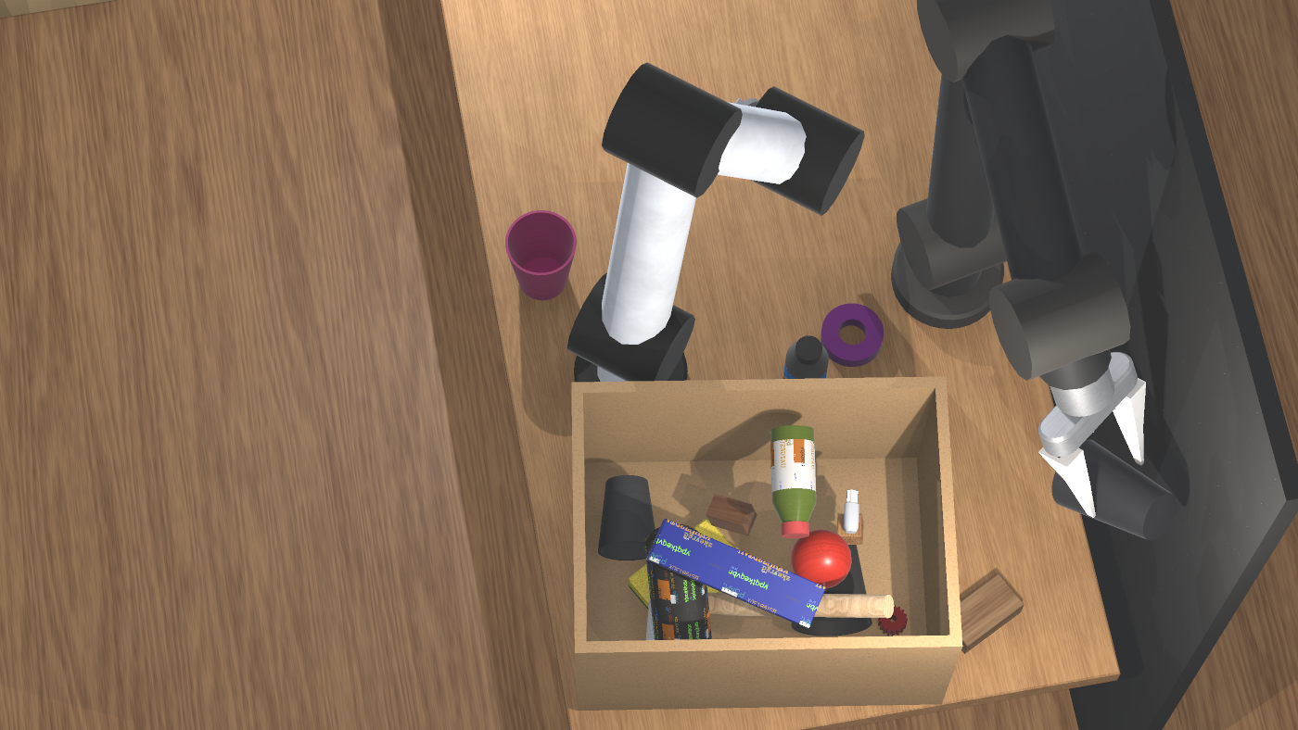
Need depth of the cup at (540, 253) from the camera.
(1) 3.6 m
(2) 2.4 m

1

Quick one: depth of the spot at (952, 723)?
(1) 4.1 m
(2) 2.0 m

1

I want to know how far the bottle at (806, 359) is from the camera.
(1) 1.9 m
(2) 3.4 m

2

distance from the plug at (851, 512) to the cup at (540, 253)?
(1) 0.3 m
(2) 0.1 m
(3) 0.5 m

3

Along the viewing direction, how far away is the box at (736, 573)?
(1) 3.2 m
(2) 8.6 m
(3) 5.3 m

1

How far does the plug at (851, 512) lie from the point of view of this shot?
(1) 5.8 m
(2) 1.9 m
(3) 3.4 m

3

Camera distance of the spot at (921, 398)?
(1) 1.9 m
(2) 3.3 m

2

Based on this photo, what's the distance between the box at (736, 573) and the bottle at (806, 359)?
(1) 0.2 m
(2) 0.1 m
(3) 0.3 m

3

